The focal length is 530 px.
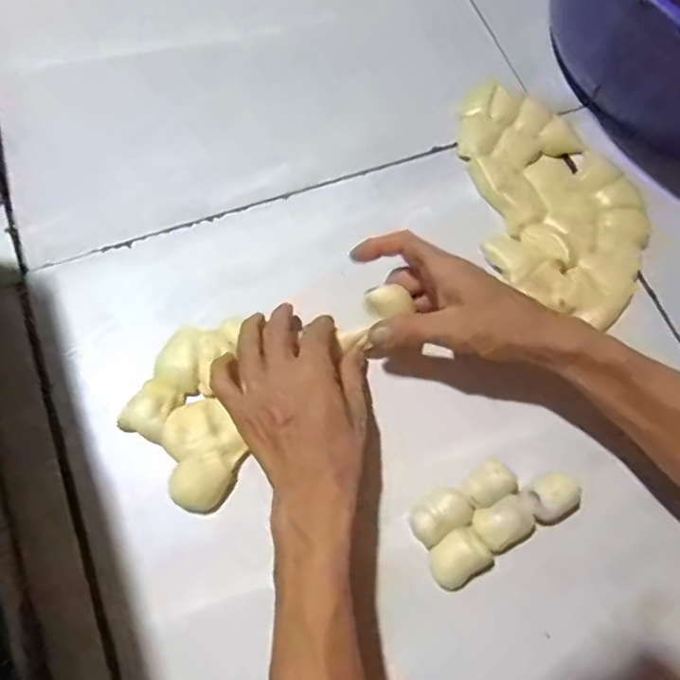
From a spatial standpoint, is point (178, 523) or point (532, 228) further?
point (532, 228)

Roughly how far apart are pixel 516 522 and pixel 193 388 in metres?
0.26

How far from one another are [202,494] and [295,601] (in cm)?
11.2

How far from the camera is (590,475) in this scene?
41.3cm

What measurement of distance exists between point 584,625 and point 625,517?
84 millimetres

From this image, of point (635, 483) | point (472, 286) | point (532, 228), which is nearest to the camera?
point (472, 286)

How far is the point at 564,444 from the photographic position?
42.0 cm

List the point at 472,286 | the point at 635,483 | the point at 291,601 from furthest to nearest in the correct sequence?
the point at 635,483 > the point at 472,286 > the point at 291,601

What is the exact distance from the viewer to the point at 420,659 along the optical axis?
0.37 m

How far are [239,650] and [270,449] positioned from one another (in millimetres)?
171

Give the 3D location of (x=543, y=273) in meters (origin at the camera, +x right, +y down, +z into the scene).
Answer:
(0.176, -0.058, 0.461)

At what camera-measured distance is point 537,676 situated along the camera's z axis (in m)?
0.38

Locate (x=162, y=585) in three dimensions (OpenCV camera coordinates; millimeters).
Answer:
(-131, 181, 392)

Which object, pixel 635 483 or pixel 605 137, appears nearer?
pixel 635 483

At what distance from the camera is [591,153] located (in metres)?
0.51

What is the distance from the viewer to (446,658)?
37.5cm

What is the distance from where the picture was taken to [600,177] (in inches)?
19.60

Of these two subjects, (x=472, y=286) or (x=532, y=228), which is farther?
(x=532, y=228)

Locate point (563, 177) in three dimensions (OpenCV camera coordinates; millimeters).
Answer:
(212, -154, 504)

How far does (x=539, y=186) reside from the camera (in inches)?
19.58

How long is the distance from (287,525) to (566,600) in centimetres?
22.9

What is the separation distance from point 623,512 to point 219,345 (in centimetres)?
33.3

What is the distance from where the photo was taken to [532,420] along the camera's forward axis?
42.7cm
